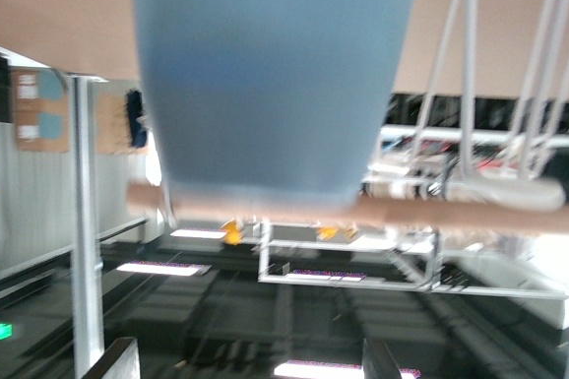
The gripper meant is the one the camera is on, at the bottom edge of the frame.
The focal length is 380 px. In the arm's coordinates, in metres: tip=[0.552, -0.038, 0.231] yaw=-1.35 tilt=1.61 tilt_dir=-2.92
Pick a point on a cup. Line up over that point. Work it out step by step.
Cup: at (272, 86)
Spot straight below the gripper: (258, 208)
Offset right in the image ≈ 0.003 m
Offset up in the image ≈ 0.013 m
Image right, in the arm's axes = (cos(yaw), sin(yaw)) = (cos(-1.35), sin(-1.35)) = (0.219, -0.976)
Image up, in the arm's axes = (-sin(yaw), cos(yaw)) = (0.976, 0.219)
Move = offset right × image right + offset up × image up = 0.003 × (0.219, -0.976) + 0.013 × (0.976, 0.219) = (0.013, 0.000) m
Target = tip + move = (0.552, -0.038) + (0.013, 0.000) = (0.565, -0.038) m
Distance to move = √(0.013² + 0.000²) = 0.013 m
Lined up to begin with (within 0.02 m)? 0.013 < 0.02, so yes
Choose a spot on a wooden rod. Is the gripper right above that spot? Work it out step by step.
Wooden rod: at (469, 212)
Spot straight below the gripper: (258, 208)
Offset right in the image ≈ 0.085 m
Offset up in the image ≈ 0.003 m
Image right, in the arm's axes = (cos(yaw), sin(yaw)) = (cos(-1.35), sin(-1.35)) = (0.219, -0.976)
Image up, in the arm's axes = (-sin(yaw), cos(yaw)) = (0.976, 0.219)
Move = offset right × image right + offset up × image up = 0.085 × (0.219, -0.976) + 0.003 × (0.976, 0.219) = (0.022, -0.082) m
Target = tip + move = (0.552, -0.038) + (0.022, -0.082) = (0.574, -0.120) m
Distance to move = √(0.022² + (-0.082)²) = 0.085 m
Lined up (within 0.02 m)? 0.085 ≥ 0.02, so no
